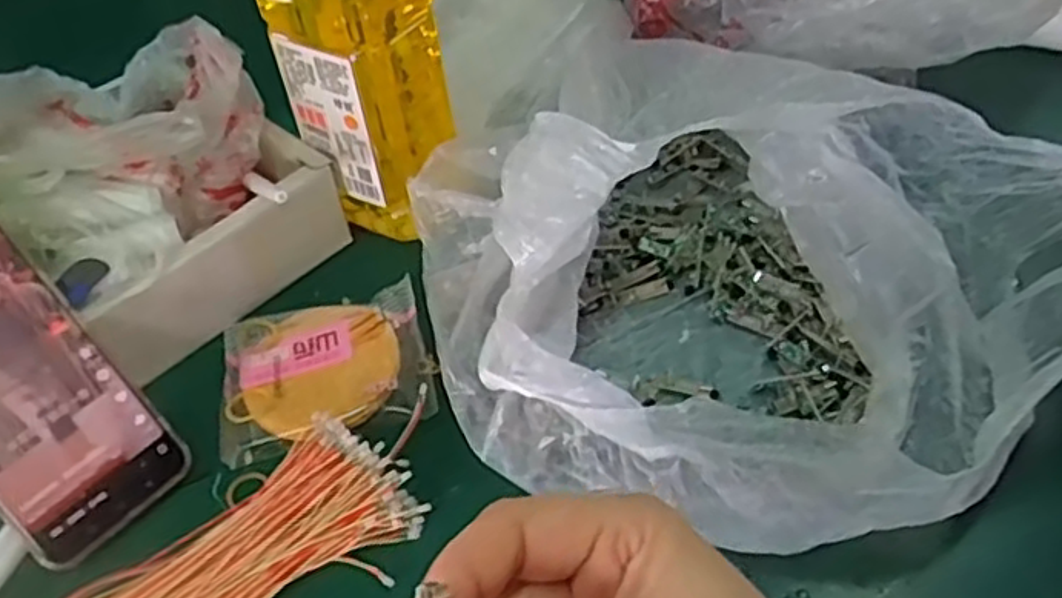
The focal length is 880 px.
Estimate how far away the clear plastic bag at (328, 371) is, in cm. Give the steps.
Edges: (220, 417), (433, 363)
Physical span ≈ 11.7 cm
Span in pixels = √((433 - 220)² + (417 - 363)²) = 220 px
Depth = focal length × physical span / span in pixels = 880 × 11.7 / 220 = 46.8 cm
